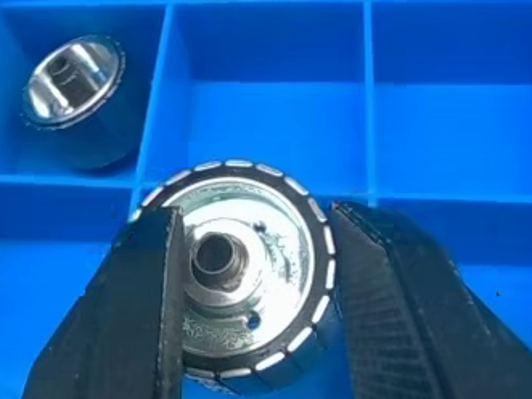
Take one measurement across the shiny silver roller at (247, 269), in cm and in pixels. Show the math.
Physical size ≈ 3.8 cm
Edge pixels: (213, 163), (285, 384)
Size in pixels = sqrt((285 - 213)^2 + (384 - 163)^2) = 232 px
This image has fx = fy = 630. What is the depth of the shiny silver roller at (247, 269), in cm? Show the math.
Distance from the camera = focal length * physical size / size in pixels = 630 * 3.8 / 232 = 10.3 cm
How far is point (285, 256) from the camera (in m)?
0.101
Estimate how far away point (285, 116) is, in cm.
17.8
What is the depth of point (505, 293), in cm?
14.4
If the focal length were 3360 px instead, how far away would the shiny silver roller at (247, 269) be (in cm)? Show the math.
Distance from the camera = focal length * physical size / size in pixels = 3360 * 3.8 / 232 = 55.0 cm
